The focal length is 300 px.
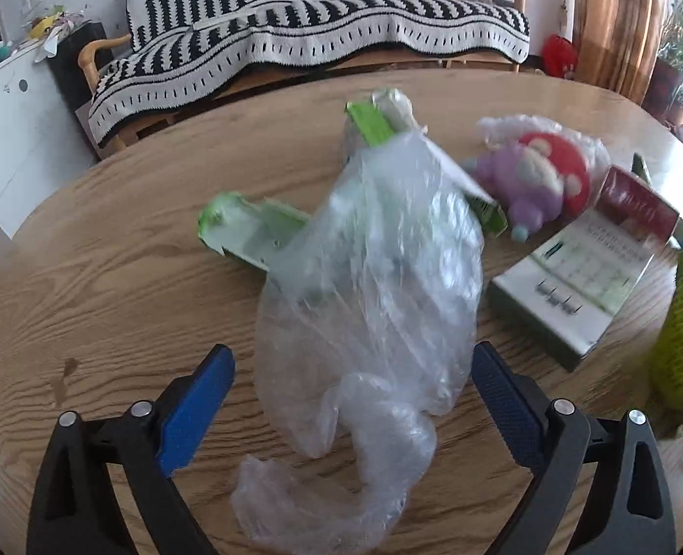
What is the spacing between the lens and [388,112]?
0.524 feet

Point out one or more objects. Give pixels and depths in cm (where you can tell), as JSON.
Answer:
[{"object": "crumpled clear plastic bag", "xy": [373, 317]}, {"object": "black-and-white striped throw", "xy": [299, 33], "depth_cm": 65.5}, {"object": "white cabinet", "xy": [1, 141]}, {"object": "oval wooden table", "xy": [104, 288], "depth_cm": 16.4}]

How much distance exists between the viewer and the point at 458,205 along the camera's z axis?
10.9 centimetres

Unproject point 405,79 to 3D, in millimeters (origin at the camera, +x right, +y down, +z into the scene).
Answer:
(72, -224, 284)

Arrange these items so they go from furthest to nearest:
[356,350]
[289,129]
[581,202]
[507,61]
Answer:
[507,61]
[289,129]
[581,202]
[356,350]

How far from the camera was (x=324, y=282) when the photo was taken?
3.99 inches

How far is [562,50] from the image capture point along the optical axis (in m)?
1.259

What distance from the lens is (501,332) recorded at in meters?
0.126

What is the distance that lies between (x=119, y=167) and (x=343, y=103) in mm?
258

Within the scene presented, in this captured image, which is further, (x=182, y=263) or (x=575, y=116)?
(x=575, y=116)

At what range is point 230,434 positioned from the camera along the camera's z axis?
114mm

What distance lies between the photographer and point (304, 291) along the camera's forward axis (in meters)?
0.103

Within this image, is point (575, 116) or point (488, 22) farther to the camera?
point (488, 22)

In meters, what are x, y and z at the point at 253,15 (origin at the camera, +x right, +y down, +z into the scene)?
(-0.293, -0.837, 0.663)

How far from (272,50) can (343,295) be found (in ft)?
2.954

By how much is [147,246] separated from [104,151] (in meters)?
1.618

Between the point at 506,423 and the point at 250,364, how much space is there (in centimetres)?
10.9

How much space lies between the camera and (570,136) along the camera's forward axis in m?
0.142
